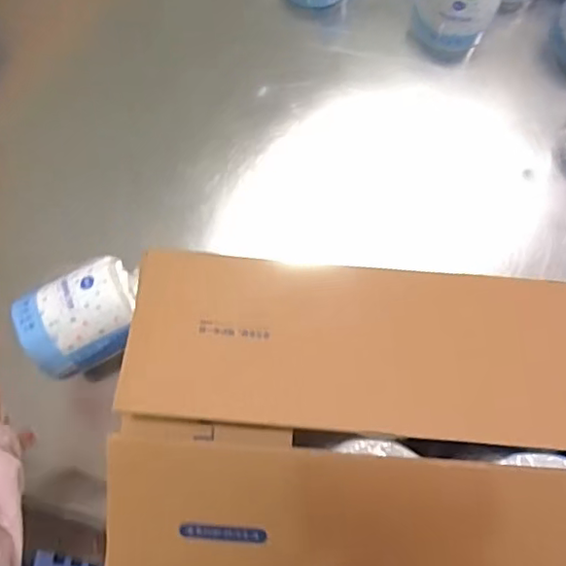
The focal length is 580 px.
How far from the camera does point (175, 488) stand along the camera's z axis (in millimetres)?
327

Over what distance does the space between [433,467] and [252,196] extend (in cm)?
50.4

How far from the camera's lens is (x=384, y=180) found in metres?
0.75

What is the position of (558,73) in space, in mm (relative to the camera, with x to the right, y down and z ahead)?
(341, -259, 704)

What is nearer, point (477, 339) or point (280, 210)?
point (477, 339)

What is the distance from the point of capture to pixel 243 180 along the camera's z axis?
0.76 meters

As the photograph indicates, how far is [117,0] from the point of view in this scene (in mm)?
919

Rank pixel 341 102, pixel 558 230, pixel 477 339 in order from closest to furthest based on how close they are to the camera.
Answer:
1. pixel 477 339
2. pixel 558 230
3. pixel 341 102

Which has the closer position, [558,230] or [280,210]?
[558,230]

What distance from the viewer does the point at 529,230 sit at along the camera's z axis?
0.69 meters

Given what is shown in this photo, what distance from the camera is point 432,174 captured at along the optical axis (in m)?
0.74

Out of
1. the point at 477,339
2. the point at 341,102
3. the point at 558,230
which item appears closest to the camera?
the point at 477,339

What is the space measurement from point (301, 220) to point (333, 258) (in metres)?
0.06

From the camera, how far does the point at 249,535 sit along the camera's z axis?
0.33 meters

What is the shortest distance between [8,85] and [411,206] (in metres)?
0.61

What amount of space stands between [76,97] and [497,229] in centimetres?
60.2

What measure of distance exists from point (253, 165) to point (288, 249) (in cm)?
11.6

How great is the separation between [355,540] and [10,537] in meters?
0.24

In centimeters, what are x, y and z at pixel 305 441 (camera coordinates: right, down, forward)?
(1.4, 9.4, 34.5)

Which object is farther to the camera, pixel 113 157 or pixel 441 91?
pixel 113 157

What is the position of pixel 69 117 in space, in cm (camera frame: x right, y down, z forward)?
(-28.8, -22.5, 82.6)

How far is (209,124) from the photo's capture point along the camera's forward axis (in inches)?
30.93

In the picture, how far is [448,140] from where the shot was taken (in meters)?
0.72
